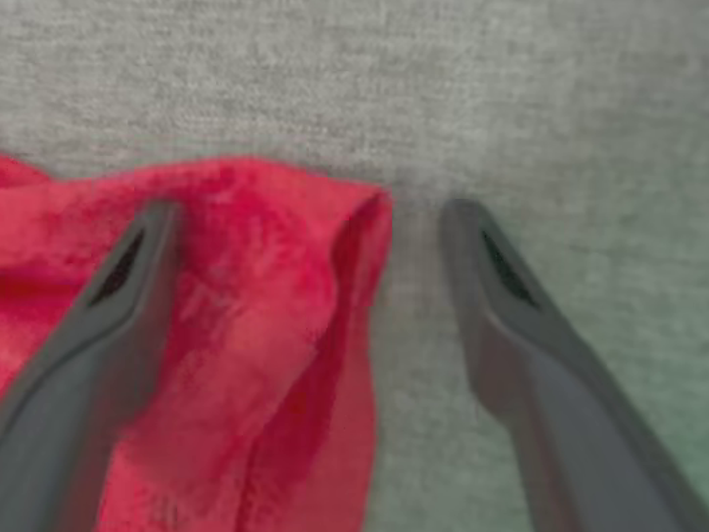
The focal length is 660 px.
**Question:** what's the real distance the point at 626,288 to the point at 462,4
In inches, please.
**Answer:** Around 1.8in.

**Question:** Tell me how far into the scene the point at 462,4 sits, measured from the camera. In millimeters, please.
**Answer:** About 94mm from the camera.

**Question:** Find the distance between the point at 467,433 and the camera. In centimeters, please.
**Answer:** The camera is 9.9cm from the point at 467,433.

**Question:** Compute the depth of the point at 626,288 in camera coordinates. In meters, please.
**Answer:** 0.093m, roughly.

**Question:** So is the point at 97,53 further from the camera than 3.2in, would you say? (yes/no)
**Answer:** yes

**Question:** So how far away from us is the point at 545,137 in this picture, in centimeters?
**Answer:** 9.3cm.

